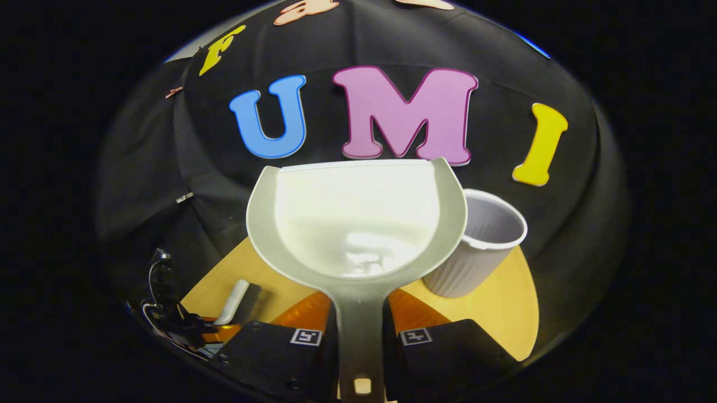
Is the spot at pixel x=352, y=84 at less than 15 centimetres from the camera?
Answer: no
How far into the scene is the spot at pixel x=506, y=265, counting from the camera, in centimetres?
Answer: 38.7
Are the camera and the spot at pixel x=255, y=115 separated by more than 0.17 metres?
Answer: yes
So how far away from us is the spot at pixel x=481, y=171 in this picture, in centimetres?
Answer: 36.9
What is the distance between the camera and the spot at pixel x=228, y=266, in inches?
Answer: 17.7
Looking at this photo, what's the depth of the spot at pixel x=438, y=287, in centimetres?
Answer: 35.1
